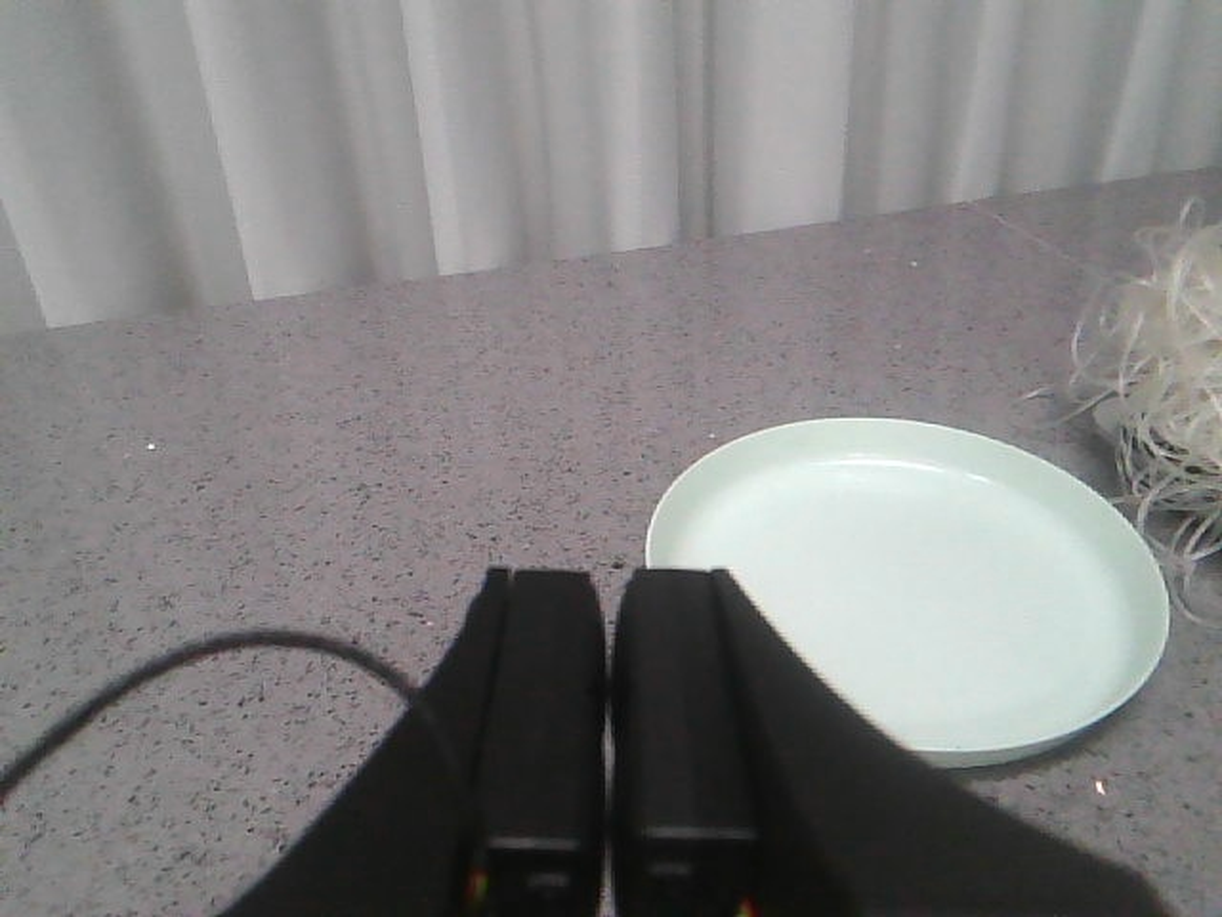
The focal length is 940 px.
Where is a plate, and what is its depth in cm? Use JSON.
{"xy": [951, 581], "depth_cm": 36.5}
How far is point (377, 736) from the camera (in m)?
0.32
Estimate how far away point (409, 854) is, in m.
0.07
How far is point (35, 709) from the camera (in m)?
0.34
